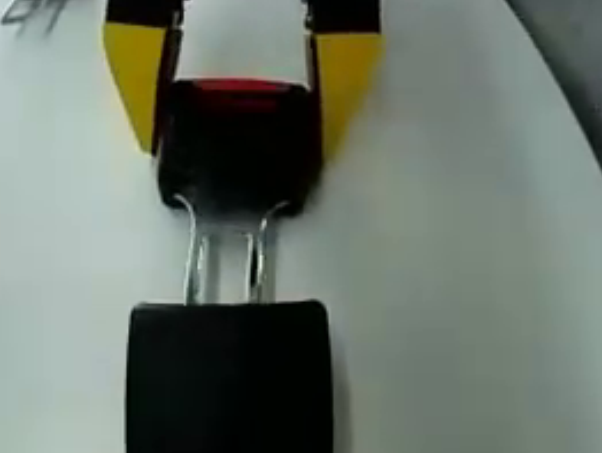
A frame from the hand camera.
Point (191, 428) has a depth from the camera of 0.099 m.
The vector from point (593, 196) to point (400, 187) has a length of 0.096 m.
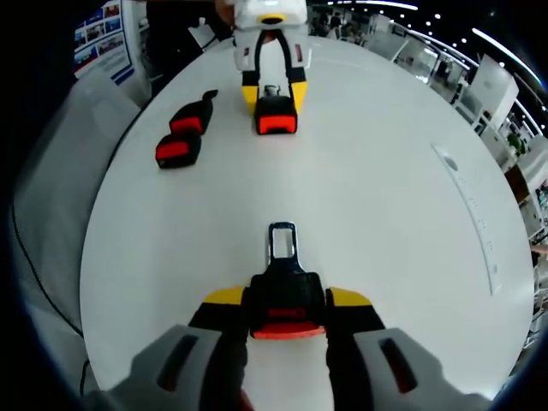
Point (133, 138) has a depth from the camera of 0.224 m.
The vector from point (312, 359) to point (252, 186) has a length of 0.162 m.
